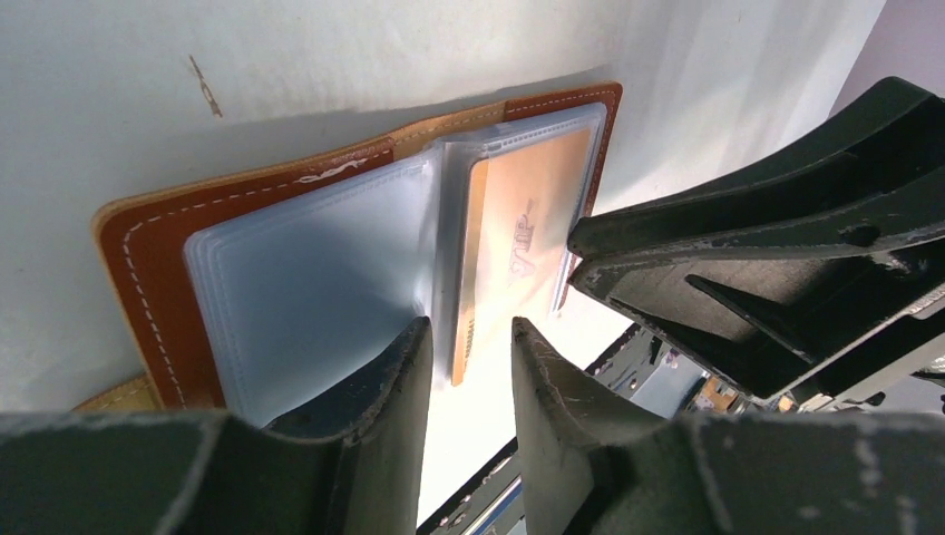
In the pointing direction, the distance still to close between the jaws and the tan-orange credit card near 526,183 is 1.4 inches.
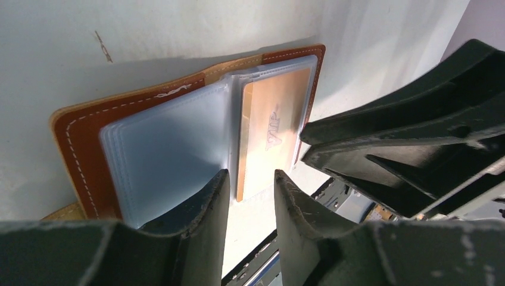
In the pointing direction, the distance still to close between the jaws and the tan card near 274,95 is 1.4 inches.
